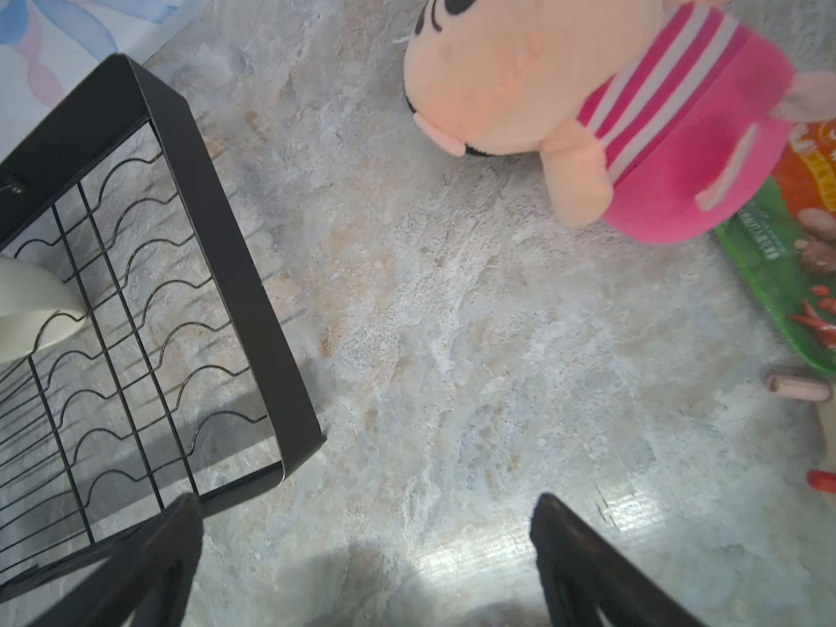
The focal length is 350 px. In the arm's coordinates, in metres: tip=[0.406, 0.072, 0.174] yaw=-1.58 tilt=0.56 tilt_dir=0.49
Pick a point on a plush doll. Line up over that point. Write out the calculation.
Plush doll: at (596, 109)
Spot straight below the gripper: (439, 397)
Error right in the picture ~ 0.079 m
Error up in the picture ~ 0.141 m
Picture right, in the arm's axes = (cos(yaw), sin(yaw)) = (cos(-1.58), sin(-1.58)) = (-0.009, -1.000)
Picture up, in the arm's axes = (-sin(yaw), cos(yaw)) = (1.000, -0.009)
Move = error right * picture right + error up * picture up = 0.079 * (-0.009, -1.000) + 0.141 * (1.000, -0.009) = (0.140, -0.080) m
New position = tip + move = (0.406, 0.072) + (0.140, -0.080) = (0.546, -0.008) m
Distance to move = sqrt(0.140**2 + (-0.080)**2) = 0.161 m
Lined up before moving (within 0.02 m)? 0.161 >= 0.02, so no
